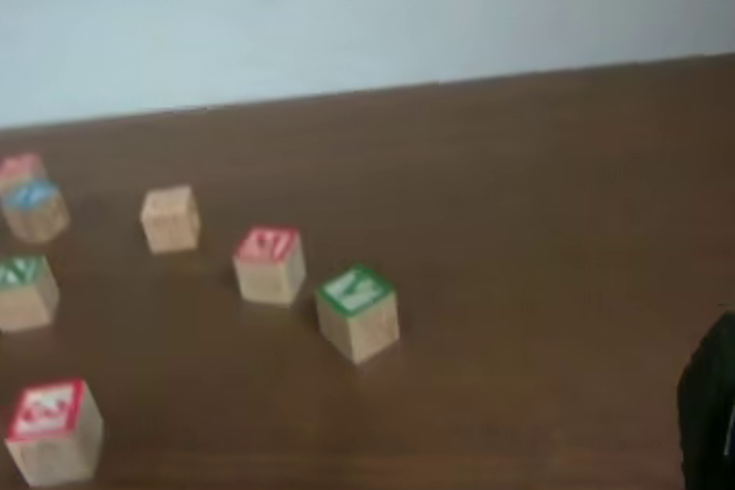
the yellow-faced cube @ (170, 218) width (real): 3cm
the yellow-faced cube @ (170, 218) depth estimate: 43cm
